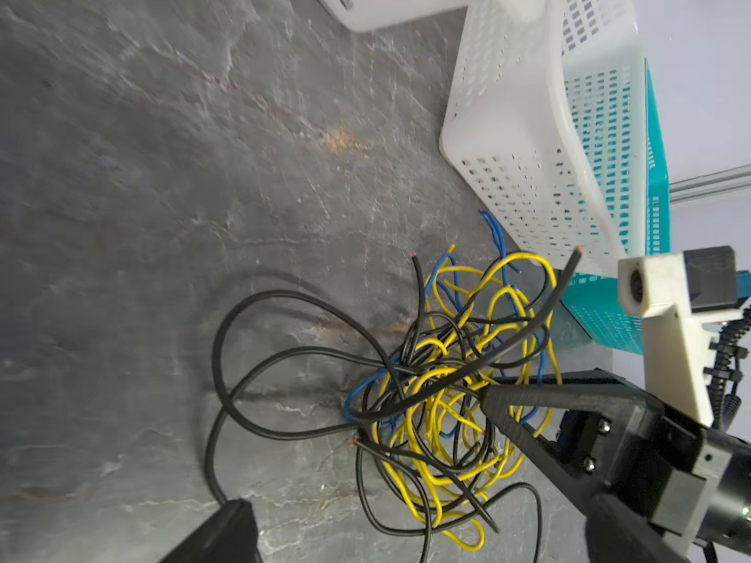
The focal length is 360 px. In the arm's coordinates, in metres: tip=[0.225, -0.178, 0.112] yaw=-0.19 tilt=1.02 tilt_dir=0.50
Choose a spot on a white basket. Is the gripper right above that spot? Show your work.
White basket: at (548, 89)
Spot straight below the gripper: (231, 459)
Gap right in the image ≈ 0.100 m
Gap up in the image ≈ 0.167 m
Image right, in the arm's axes = (cos(yaw), sin(yaw)) = (cos(-0.19), sin(-0.19)) = (0.982, -0.189)
Image up, in the arm's axes = (-sin(yaw), cos(yaw)) = (0.189, 0.982)
Move = gap right × image right + gap up × image up = 0.100 × (0.982, -0.189) + 0.167 × (0.189, 0.982) = (0.130, 0.145) m
Goal = tip + move = (0.225, -0.178) + (0.130, 0.145) = (0.355, -0.033) m
Distance to move = √(0.130² + 0.145²) = 0.195 m
Lined up (within 0.02 m)? 0.195 ≥ 0.02, so no
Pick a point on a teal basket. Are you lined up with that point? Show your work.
Teal basket: at (591, 294)
Spot straight below the gripper: (231, 459)
Gap right in the image ≈ 0.401 m
Gap up in the image ≈ 0.110 m
Image right, in the arm's axes = (cos(yaw), sin(yaw)) = (cos(-0.19), sin(-0.19)) = (0.982, -0.189)
Image up, in the arm's axes = (-sin(yaw), cos(yaw)) = (0.189, 0.982)
Move = gap right × image right + gap up × image up = 0.401 × (0.982, -0.189) + 0.110 × (0.189, 0.982) = (0.415, 0.032) m
Goal = tip + move = (0.225, -0.178) + (0.415, 0.032) = (0.640, -0.146) m
Distance to move = √(0.415² + 0.032²) = 0.416 m
Lined up (within 0.02 m)? 0.416 ≥ 0.02, so no
